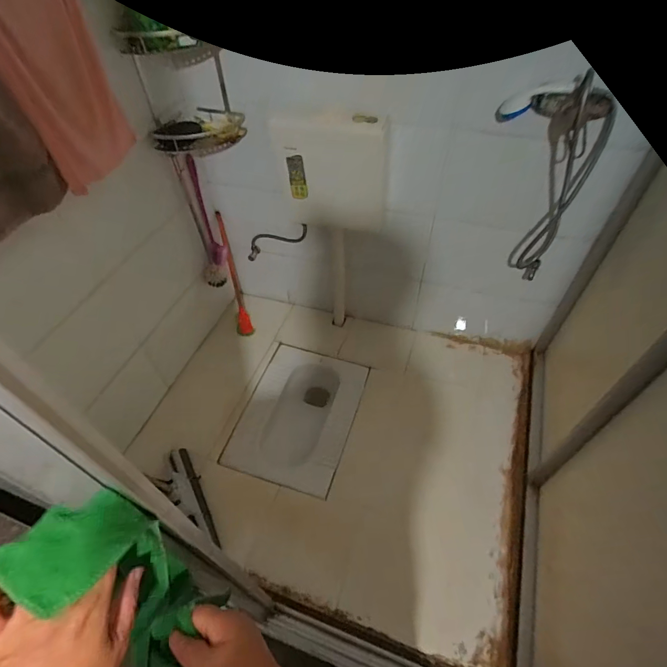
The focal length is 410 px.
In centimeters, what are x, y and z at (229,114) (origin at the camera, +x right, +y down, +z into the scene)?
(-33.2, -70.1, 129.9)

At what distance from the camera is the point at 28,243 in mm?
1077

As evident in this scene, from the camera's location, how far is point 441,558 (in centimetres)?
124.7

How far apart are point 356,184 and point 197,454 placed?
109.9 centimetres

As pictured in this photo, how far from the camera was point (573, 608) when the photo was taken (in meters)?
1.06

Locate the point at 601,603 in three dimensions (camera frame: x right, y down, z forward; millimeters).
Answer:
(627, 632, 952)

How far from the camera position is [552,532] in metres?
1.15

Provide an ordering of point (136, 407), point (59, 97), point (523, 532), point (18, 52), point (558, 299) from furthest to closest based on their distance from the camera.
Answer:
point (558, 299) > point (136, 407) > point (523, 532) > point (59, 97) > point (18, 52)

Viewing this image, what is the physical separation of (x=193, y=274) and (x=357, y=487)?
1.01m

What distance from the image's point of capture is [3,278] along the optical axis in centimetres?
105.3

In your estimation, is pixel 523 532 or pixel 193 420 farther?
pixel 193 420

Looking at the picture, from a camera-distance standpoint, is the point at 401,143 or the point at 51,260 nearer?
the point at 51,260

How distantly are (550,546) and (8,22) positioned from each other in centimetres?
174.6

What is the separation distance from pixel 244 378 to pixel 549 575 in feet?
3.97

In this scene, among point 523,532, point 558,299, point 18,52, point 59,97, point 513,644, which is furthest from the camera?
point 558,299

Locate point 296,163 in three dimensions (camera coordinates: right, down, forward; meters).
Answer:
(-0.112, -0.523, 1.251)

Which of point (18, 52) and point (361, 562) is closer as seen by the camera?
point (18, 52)

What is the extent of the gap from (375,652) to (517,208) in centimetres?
138.8

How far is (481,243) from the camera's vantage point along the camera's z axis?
155.4 centimetres

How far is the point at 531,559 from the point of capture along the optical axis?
1.20 metres

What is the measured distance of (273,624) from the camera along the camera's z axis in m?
1.10

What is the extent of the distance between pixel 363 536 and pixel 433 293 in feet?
3.51

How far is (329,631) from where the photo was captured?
1.10m
